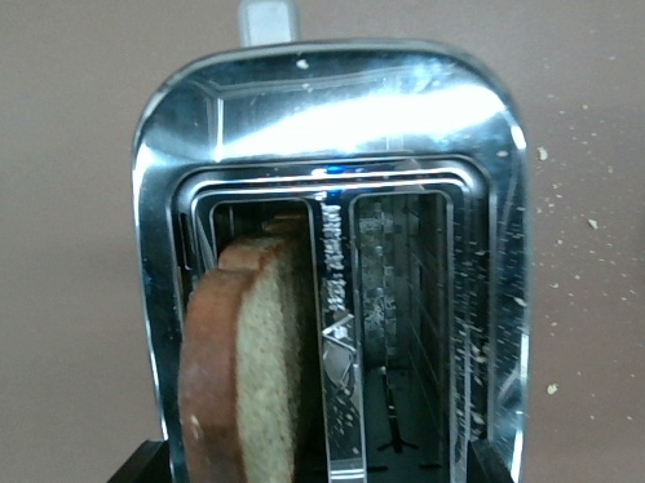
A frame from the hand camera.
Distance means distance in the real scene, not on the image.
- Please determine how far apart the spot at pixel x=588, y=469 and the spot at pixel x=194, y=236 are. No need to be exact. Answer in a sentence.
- The distance of the spot at pixel x=588, y=469 from the spot at pixel x=194, y=236 is about 389 millimetres.
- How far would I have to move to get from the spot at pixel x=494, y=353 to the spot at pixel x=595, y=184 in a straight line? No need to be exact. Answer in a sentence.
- Going straight from the spot at pixel x=494, y=353 to the spot at pixel x=595, y=184 covers 228 millimetres.
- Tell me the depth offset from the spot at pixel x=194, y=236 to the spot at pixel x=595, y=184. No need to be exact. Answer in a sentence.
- The front-to-back separation from the spot at pixel x=194, y=236 back to the spot at pixel x=595, y=184 is 165 millimetres.
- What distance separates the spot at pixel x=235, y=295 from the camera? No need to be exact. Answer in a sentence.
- From the lens, the spot at pixel x=235, y=295 is about 164 millimetres away.
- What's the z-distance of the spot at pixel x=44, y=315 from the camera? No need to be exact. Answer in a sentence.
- Relative to the camera, the spot at pixel x=44, y=315 sits at a depth of 391 millimetres.
